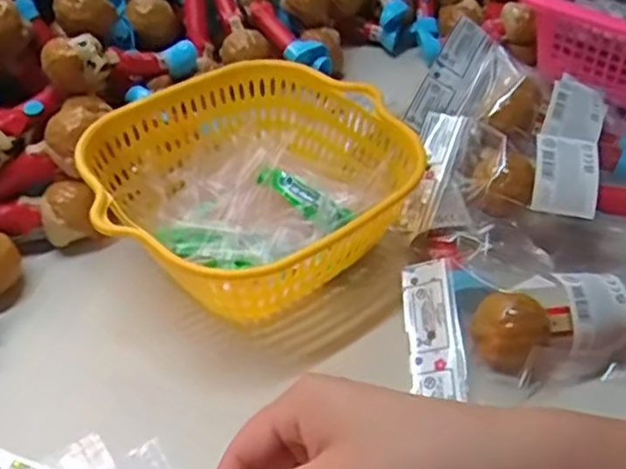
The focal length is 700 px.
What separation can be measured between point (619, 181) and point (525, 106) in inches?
3.57

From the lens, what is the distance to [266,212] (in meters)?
0.503

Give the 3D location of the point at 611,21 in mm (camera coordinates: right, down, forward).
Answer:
(239, -171, 549)

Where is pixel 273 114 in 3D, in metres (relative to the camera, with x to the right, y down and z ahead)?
(-0.031, -0.096, 0.557)

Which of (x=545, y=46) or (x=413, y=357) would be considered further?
(x=545, y=46)

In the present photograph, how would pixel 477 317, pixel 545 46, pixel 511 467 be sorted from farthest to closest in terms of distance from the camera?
pixel 545 46
pixel 477 317
pixel 511 467

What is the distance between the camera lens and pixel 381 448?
0.925 ft

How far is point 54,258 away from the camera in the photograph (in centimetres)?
49.7

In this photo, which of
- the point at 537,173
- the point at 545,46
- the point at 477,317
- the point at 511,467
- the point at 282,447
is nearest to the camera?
the point at 511,467

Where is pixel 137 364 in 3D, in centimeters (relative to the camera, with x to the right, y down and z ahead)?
(-11.1, 8.3, 44.5)

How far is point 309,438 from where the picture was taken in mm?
298

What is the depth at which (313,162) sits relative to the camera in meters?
0.550

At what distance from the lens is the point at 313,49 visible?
624 mm

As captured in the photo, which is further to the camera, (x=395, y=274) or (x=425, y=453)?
(x=395, y=274)

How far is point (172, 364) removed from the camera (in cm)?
44.0

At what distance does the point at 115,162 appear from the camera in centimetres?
49.4

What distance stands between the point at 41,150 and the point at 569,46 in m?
0.441

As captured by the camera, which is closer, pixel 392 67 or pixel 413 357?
pixel 413 357

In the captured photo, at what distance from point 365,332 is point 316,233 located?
0.265 feet

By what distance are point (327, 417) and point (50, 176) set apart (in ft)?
0.975

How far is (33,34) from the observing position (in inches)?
21.53

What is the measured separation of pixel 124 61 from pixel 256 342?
0.259m

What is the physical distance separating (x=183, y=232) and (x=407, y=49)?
35.0 centimetres
